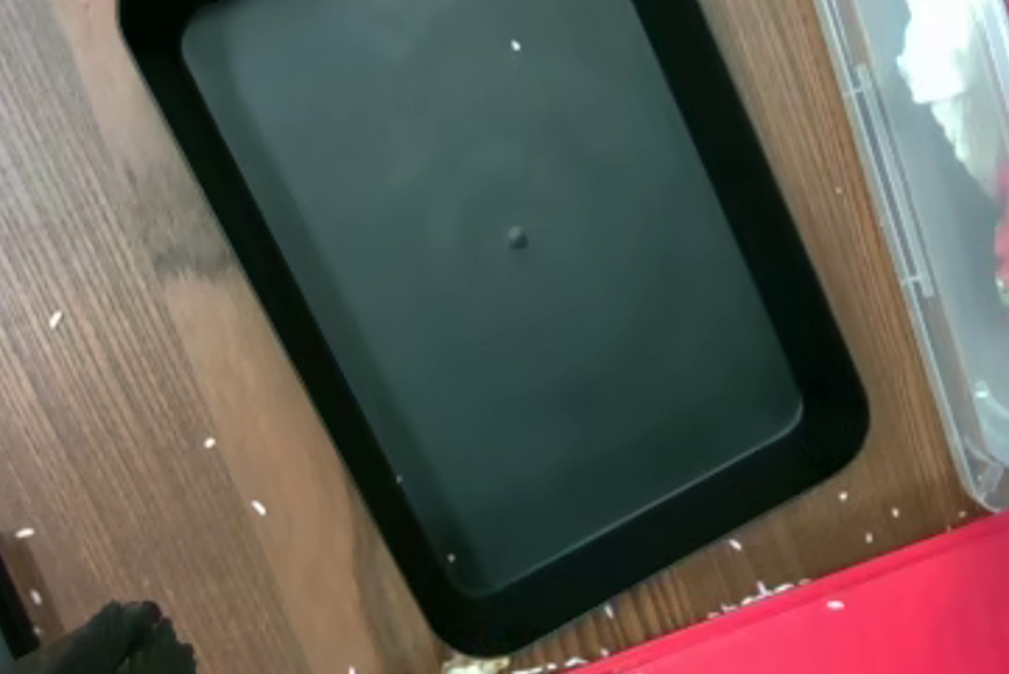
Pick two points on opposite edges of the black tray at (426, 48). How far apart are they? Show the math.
Physical size: about 19.5 cm
Edges: (279, 325), (736, 97)
Size in pixels = sqrt((736 - 279)^2 + (325 - 97)^2) = 511 px
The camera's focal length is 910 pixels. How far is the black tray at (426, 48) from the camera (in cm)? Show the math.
Depth = focal length * physical size / size in pixels = 910 * 19.5 / 511 = 34.7 cm
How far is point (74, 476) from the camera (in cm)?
32.6
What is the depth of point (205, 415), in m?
0.336
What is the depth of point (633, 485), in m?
0.374
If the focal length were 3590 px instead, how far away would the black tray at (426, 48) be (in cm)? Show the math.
Depth = focal length * physical size / size in pixels = 3590 * 19.5 / 511 = 137.0 cm
